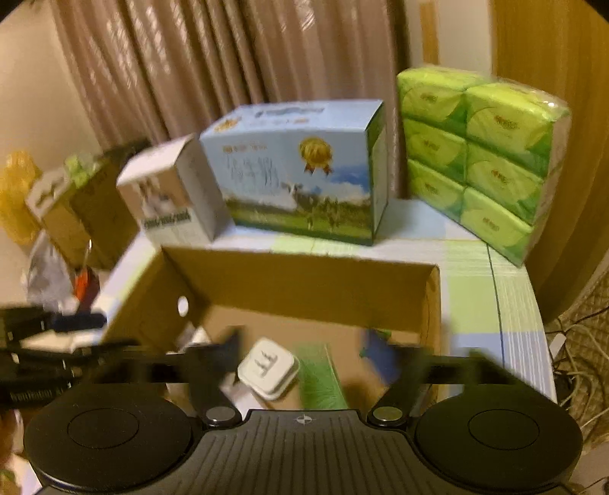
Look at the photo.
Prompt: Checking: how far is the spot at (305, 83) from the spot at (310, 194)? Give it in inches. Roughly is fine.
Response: It's about 38 inches.

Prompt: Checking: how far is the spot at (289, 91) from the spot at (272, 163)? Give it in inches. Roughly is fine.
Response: It's about 38 inches.

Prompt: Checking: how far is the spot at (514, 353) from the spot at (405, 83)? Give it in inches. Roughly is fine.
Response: It's about 17 inches.

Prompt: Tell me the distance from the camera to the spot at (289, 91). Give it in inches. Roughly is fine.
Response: Its depth is about 44 inches.

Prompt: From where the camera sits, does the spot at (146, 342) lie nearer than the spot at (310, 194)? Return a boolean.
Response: True

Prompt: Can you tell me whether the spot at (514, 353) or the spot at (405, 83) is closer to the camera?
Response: The spot at (514, 353) is closer.

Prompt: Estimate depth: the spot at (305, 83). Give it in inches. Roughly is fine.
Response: It's roughly 42 inches from the lens.

